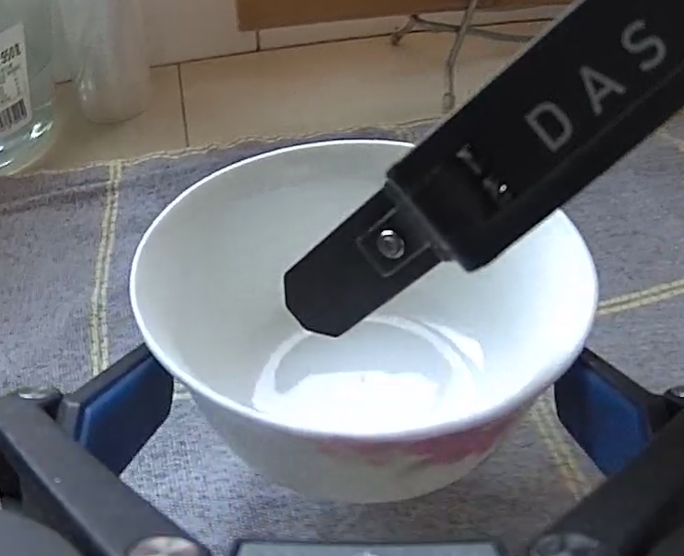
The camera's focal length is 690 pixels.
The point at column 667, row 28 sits 7cm from the camera.
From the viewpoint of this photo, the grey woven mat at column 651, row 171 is 33cm away.
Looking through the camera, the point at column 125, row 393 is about 12cm away.
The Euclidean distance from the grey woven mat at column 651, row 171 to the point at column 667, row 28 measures 29cm.
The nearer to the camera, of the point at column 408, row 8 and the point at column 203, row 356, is the point at column 203, row 356.
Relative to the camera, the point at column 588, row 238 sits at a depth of 29cm.
